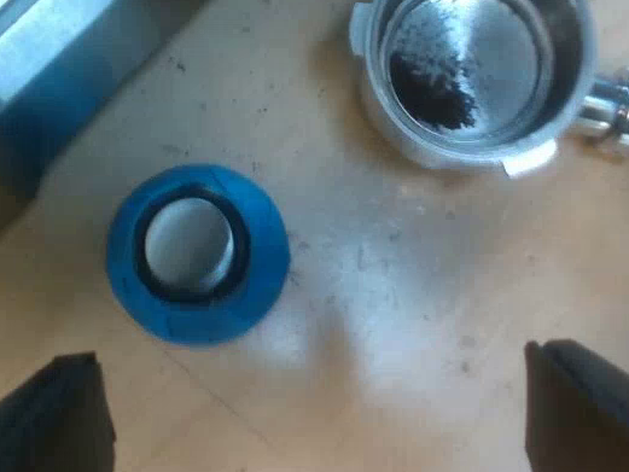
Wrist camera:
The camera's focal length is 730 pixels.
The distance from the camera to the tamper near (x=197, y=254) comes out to fourteen centimetres.
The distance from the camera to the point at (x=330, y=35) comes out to twenty-two centimetres.
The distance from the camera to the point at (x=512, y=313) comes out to twenty-two centimetres.
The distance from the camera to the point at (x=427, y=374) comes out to twenty-two centimetres.
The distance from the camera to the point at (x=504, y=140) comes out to nineteen centimetres.
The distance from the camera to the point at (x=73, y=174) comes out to twenty-one centimetres.
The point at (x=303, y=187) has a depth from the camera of twenty-two centimetres.
